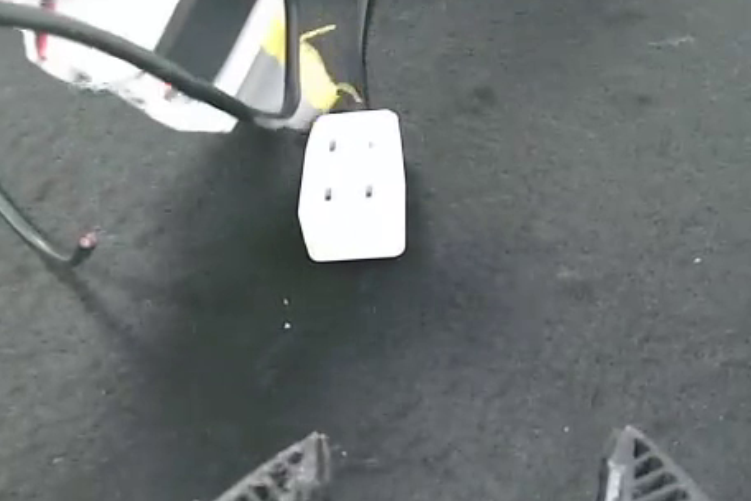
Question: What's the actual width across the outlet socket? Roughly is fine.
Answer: approx. 3 cm

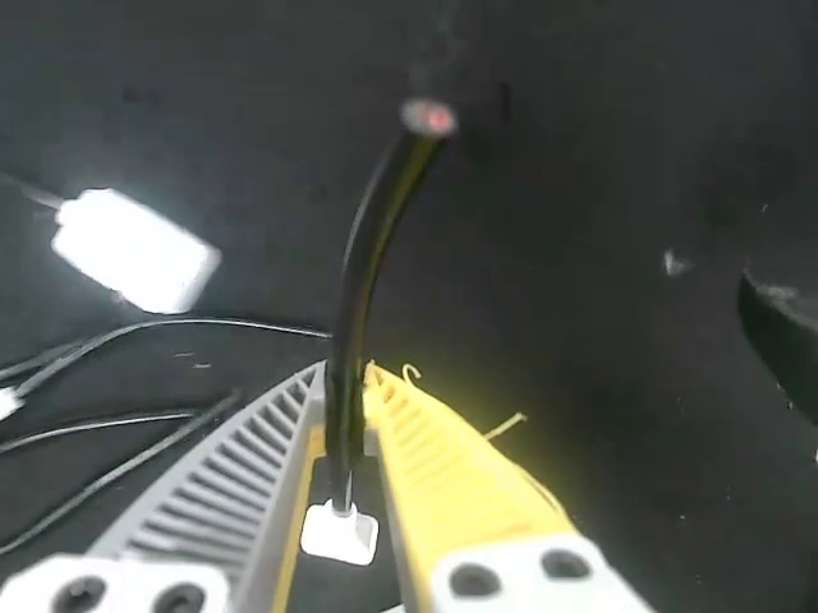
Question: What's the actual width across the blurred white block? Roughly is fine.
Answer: approx. 4 cm

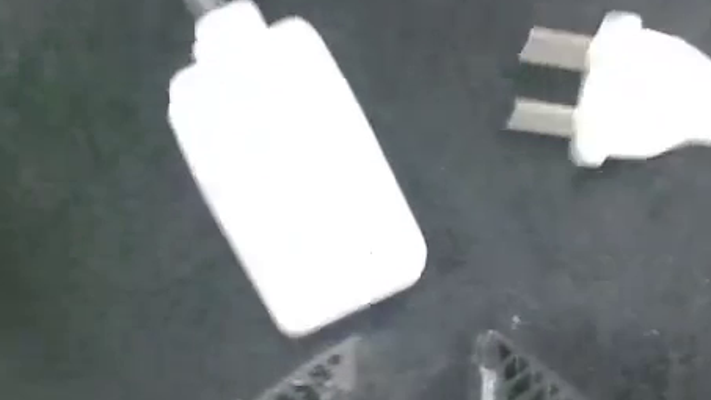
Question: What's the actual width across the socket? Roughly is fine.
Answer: approx. 3 cm

